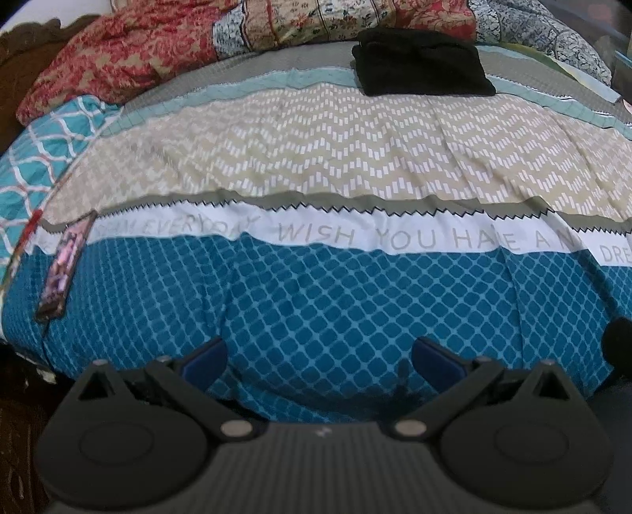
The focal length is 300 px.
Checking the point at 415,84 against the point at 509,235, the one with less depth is the point at 509,235.
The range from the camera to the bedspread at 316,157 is 11.2 inches.
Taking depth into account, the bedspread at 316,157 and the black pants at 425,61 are 9.4 inches apart.
